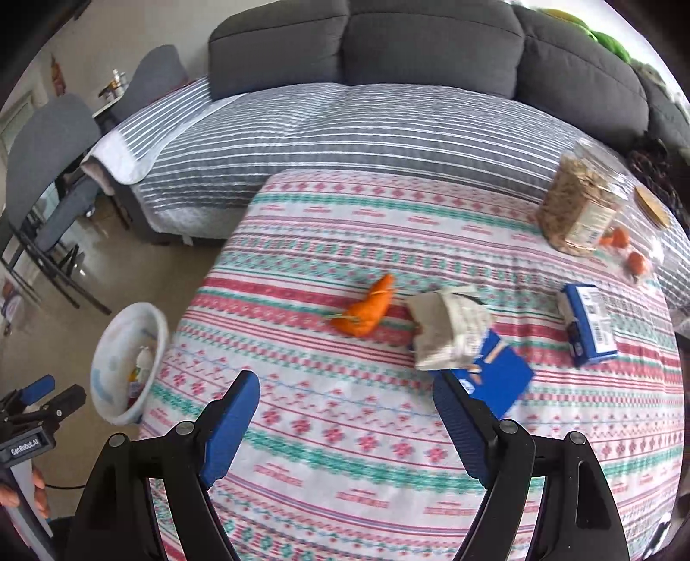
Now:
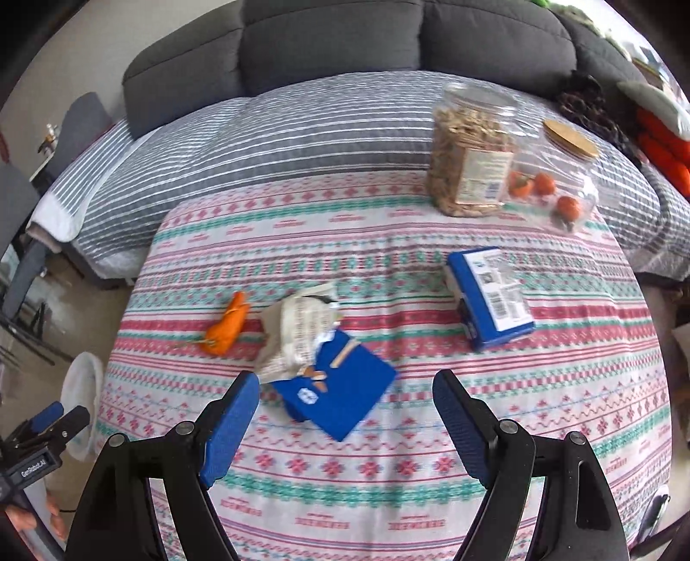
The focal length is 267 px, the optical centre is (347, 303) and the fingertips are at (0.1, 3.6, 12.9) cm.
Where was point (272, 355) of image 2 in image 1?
[442, 343]
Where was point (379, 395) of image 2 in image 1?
[520, 392]
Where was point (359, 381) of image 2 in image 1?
[507, 378]
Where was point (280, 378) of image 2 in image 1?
[448, 366]
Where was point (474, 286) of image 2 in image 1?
[583, 314]
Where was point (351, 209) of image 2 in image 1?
[479, 222]
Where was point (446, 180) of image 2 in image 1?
[559, 218]
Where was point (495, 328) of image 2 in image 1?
[595, 350]
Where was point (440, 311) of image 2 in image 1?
[554, 329]
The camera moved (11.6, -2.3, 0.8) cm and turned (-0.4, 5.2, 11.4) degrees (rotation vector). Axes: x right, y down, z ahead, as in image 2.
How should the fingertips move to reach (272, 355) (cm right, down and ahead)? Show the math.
Match in image 1: (442, 343)
Lens distortion: small
Corrected for the turn = (442, 343) rotated by (0.4, -5.2, -11.4) degrees = (421, 323)
Parallax in x = 421 − 272 = 149 px
Pixels from centre = 421 − 347 = 74 px
Depth = (focal length × move right − pixels from centre × move ahead) / parallax = (267 × 11.6 − 74 × 0.8) / 149 = (3097.2 − 59.2) / 149 = 3038 / 149 = 20.4 cm
Right of the camera ≈ -5.9 cm
Down from the camera ≈ 4.1 cm
From the fingertips = (right, down, depth) − fingertips = (-5.9, 4.1, 20.4) − (0.1, 3.6, 12.9) = (-6.0, 0.5, 7.5) cm
Between the fingers? no
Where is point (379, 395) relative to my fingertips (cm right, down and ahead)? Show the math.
Match in image 1: (520, 392)
Lens distortion: too large to triangulate
Estimated depth ≈ 18.4 cm
Right of the camera ≈ 2.4 cm
Down from the camera ≈ 6.6 cm
From the fingertips = (right, down, depth) − fingertips = (2.4, 6.6, 18.4) − (0.1, 3.6, 12.9) = (2.3, 3.0, 5.5) cm
Between the fingers? no
